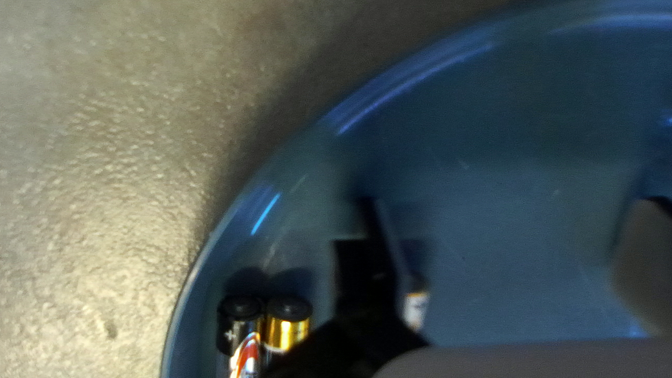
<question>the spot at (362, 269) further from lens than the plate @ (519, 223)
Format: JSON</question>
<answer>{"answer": false}</answer>
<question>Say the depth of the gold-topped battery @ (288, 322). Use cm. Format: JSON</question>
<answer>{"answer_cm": 15.4}</answer>
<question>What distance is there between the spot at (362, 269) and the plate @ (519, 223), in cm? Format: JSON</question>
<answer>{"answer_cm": 5.9}</answer>
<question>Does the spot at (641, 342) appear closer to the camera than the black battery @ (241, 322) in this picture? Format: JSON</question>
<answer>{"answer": true}</answer>
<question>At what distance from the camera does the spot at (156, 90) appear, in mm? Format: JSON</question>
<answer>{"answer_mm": 139}</answer>
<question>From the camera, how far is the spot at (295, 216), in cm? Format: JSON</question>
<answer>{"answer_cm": 15.3}</answer>
